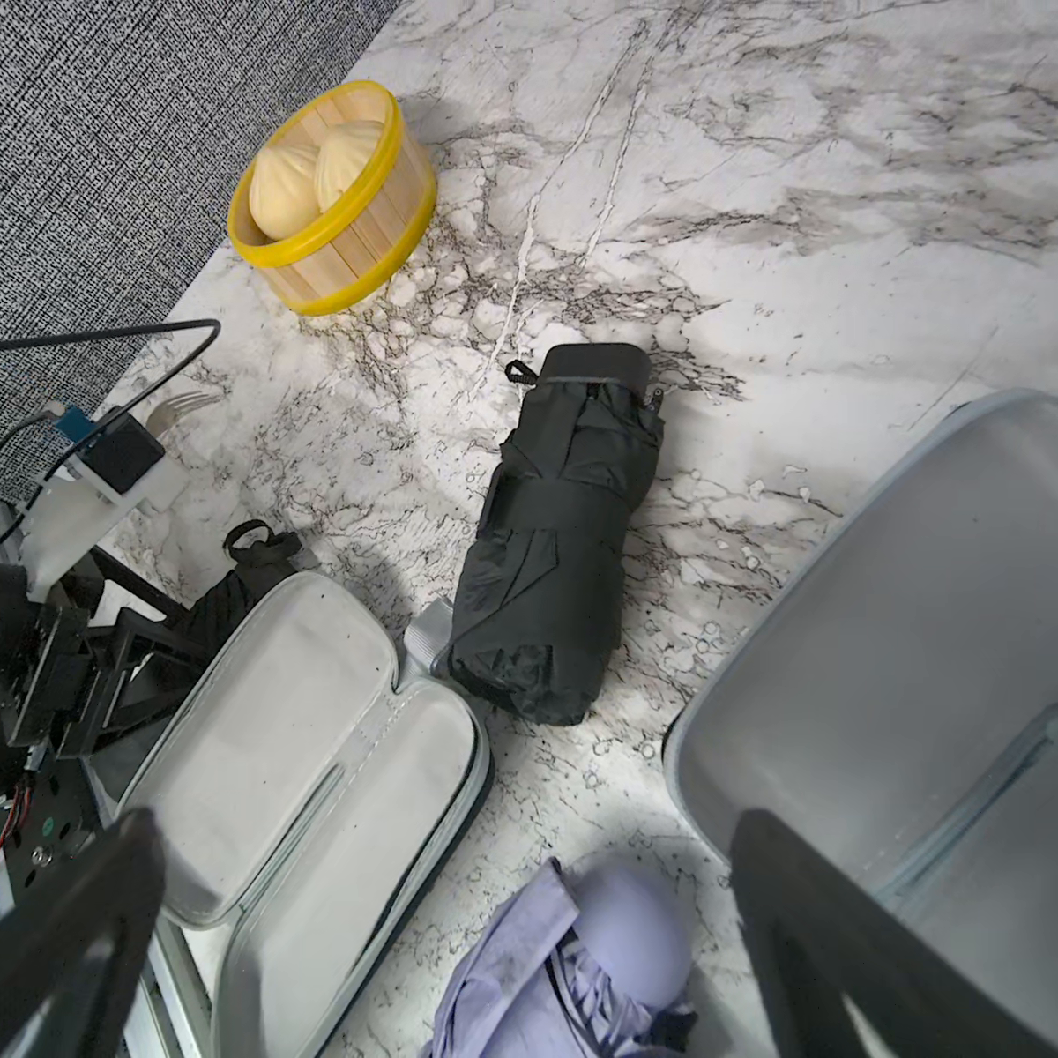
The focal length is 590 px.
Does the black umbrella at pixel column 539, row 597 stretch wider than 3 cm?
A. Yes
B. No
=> A.
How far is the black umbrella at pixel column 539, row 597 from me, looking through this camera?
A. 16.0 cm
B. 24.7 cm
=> B.
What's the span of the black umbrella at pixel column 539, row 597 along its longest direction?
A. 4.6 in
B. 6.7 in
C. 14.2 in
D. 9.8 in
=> B.
